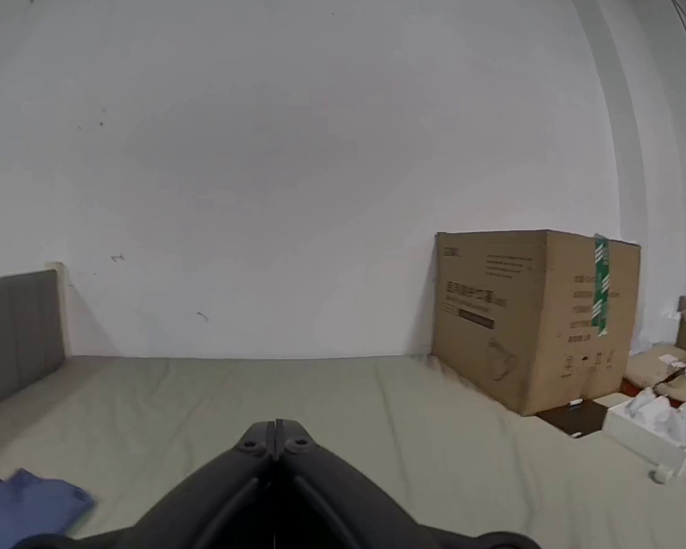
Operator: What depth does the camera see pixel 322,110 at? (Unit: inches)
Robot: It's 47.6 inches away.
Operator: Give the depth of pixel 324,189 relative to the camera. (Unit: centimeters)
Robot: Close to 123.5 centimeters.
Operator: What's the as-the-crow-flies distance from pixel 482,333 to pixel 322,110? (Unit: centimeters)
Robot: Just about 98.5 centimeters.
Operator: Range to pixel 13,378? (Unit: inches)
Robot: It's roughly 24.7 inches from the lens.
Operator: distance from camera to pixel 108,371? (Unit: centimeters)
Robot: Estimated at 91.9 centimeters.
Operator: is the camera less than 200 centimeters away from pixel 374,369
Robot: Yes
